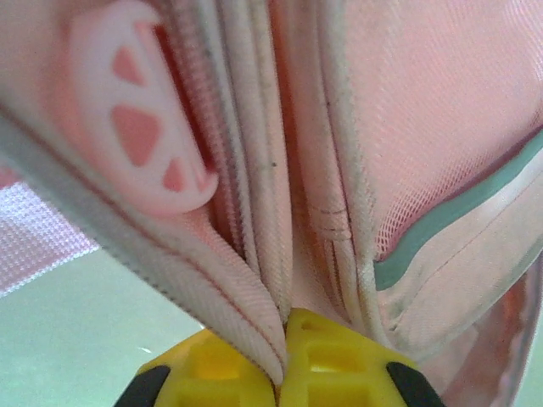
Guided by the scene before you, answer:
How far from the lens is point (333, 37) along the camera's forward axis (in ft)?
0.234

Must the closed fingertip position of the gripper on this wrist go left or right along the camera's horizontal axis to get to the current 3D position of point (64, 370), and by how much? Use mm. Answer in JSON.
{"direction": "left", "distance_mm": 69}

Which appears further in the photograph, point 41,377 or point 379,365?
point 41,377

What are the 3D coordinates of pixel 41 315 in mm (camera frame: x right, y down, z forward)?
(-69, 34, 100)

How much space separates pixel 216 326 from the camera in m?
0.063

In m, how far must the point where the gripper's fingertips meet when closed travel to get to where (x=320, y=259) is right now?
0.022

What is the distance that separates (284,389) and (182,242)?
3.2 centimetres

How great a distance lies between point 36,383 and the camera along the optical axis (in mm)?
103

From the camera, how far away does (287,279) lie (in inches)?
3.19

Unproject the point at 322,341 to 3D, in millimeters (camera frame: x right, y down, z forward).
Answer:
(11, 30, 72)

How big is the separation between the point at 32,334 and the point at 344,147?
105 millimetres

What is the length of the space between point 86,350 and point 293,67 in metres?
0.111

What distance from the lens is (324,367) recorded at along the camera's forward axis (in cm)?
7.2

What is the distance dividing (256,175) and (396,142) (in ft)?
0.172

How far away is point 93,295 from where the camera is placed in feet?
0.356

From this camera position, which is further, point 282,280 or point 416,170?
point 416,170

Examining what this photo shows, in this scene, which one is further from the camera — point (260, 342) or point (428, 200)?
point (428, 200)

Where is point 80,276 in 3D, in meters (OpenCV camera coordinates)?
(-0.061, 0.024, 0.104)

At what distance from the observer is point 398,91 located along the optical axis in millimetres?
99

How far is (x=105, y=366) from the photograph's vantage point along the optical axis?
0.116 meters

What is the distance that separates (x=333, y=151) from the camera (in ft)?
0.265

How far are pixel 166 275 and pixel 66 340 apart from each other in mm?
72

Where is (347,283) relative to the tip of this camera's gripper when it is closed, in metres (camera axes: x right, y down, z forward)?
(0.020, -0.011, 0.002)

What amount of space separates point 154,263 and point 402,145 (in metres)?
0.081
